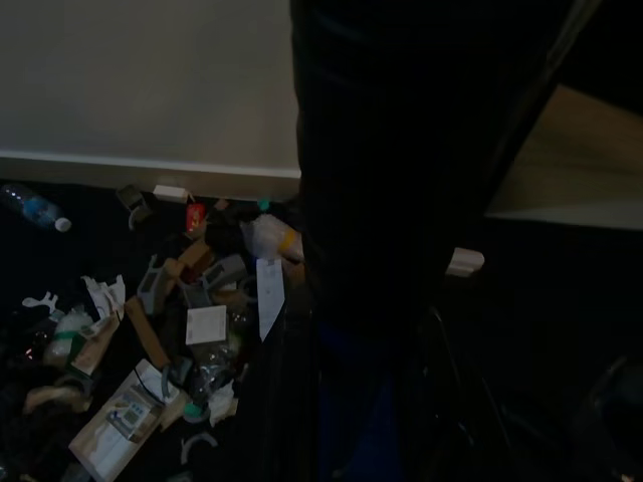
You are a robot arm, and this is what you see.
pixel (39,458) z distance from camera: 0.576 m.
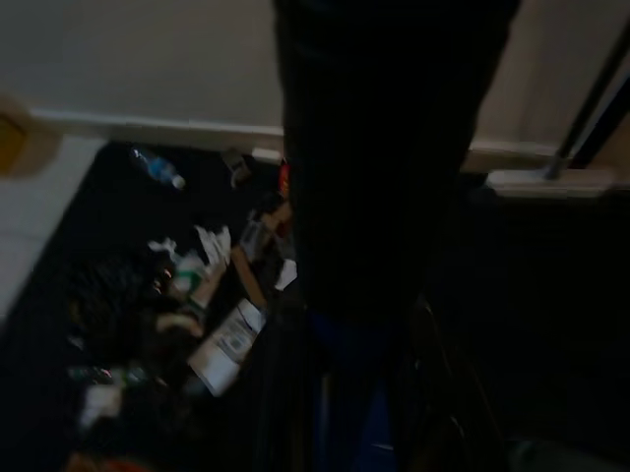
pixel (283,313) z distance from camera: 0.079 m.
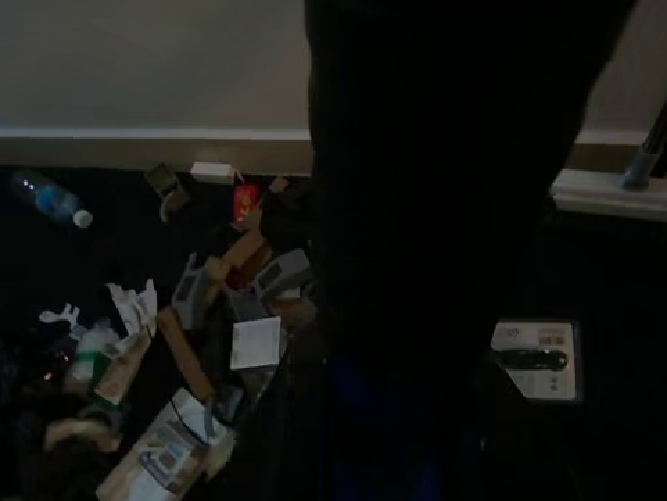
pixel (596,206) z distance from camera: 0.715 m.
